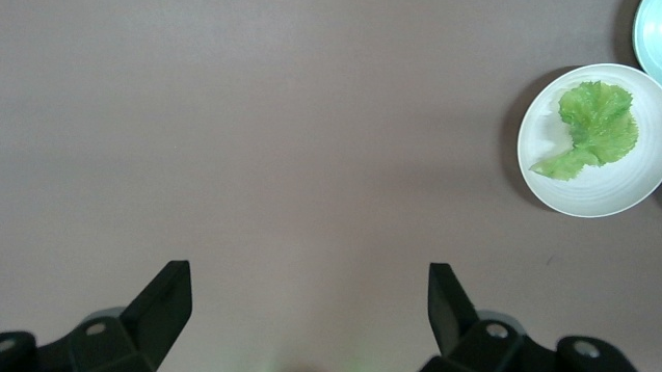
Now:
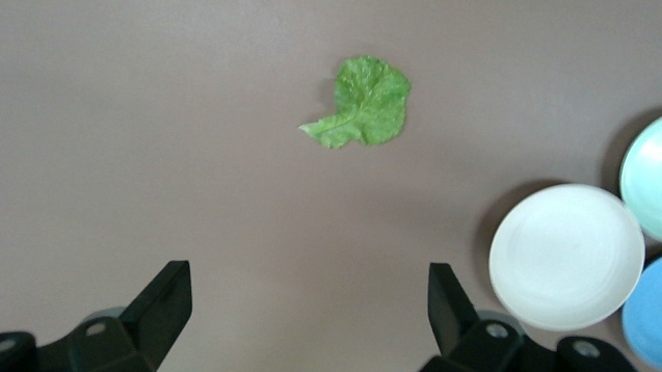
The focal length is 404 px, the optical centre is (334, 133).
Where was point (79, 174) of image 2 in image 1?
[103, 181]
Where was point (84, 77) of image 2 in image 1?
[83, 87]
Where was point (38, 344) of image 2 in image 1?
on the gripper
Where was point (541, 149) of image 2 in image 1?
[545, 38]
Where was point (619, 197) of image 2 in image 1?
[639, 66]
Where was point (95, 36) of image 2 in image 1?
[81, 45]
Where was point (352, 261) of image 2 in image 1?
[384, 199]
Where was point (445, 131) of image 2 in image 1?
[443, 46]
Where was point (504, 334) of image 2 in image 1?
on the gripper
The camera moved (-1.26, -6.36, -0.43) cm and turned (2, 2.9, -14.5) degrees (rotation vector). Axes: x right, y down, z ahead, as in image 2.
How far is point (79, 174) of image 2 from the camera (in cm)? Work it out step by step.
In image 1: (103, 181)
Lens distortion: small
Corrected for the turn = (103, 181) rotated by (-2, -2.9, 14.5) degrees = (68, 133)
Parallax in y = 133 − 174 = -41 px
Pixels from centre = 133 − 133 = 0 px
Depth = (focal length × move down − pixels from centre × move ahead) / parallax = (404 × (-6.36) − 0 × (-0.43)) / (-41) = (-2569.44 − 0) / (-41) = -2569.44 / (-41) = 62.7 cm
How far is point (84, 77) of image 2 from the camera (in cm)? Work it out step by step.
In image 1: (83, 87)
Lens distortion: small
Corrected for the turn = (83, 87) rotated by (-2, -2.9, 14.5) degrees = (74, 34)
Parallax in y = 34 − 77 = -43 px
Pixels from centre = 34 − 133 = -99 px
Depth = (focal length × move down − pixels from centre × move ahead) / parallax = (404 × (-6.36) − (-99) × (-0.43)) / (-43) = (-2569.44 − 42.57) / (-43) = -2612.01 / (-43) = 60.7 cm
